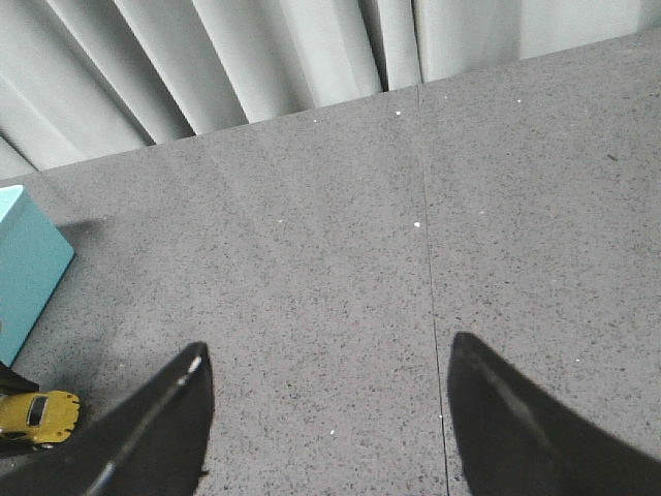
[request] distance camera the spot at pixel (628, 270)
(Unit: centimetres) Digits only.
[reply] 38.6
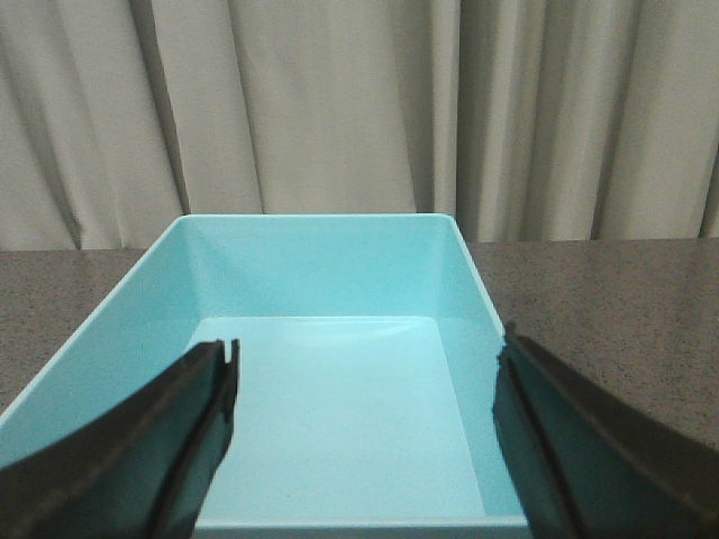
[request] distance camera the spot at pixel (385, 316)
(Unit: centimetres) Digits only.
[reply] 51.3
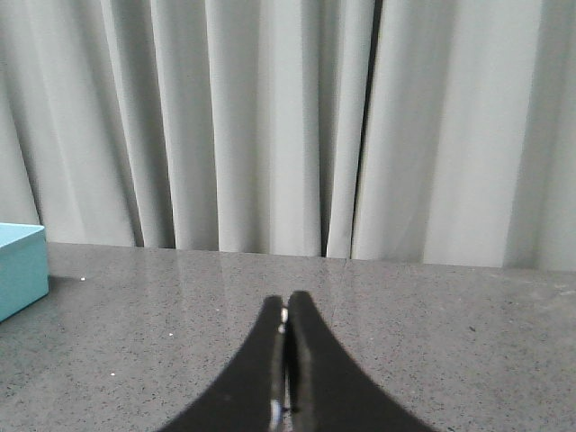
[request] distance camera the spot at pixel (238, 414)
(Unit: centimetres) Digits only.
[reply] 6.4
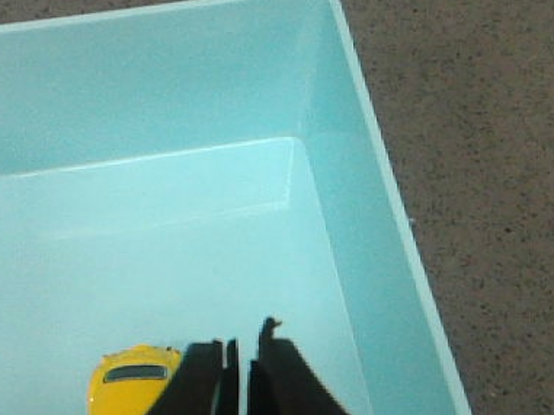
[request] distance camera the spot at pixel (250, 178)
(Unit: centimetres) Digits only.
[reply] 39.5
